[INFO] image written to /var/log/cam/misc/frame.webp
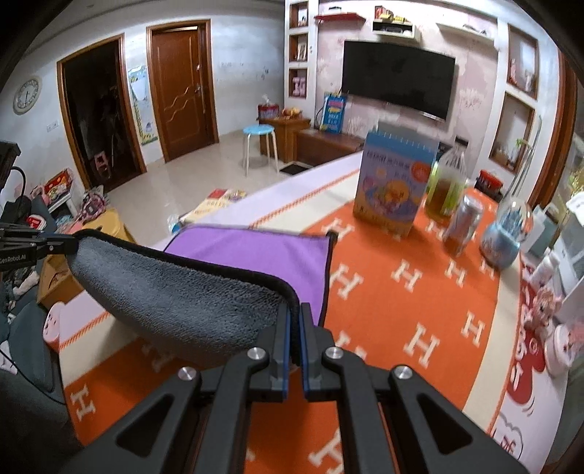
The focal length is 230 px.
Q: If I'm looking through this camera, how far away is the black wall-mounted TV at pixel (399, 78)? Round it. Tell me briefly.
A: 136 cm or so.
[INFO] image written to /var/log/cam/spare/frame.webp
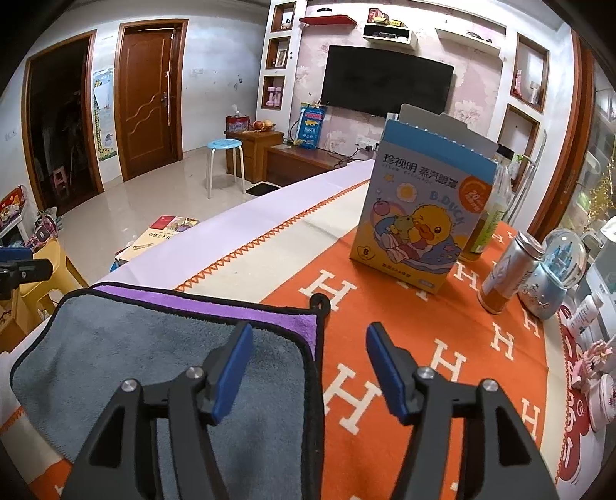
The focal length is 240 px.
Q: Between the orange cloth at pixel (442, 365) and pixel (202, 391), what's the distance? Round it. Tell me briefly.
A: Approximately 22 cm.
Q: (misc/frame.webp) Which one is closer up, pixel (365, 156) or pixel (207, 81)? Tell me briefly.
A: Pixel (365, 156) is in front.
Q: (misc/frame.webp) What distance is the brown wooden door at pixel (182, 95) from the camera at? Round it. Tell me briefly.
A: Somewhere near 236 cm.
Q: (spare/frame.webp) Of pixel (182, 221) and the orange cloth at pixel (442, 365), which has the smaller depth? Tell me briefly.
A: The orange cloth at pixel (442, 365), by the look of it.
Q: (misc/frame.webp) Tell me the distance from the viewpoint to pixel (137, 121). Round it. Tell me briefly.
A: Estimated at 199 cm.
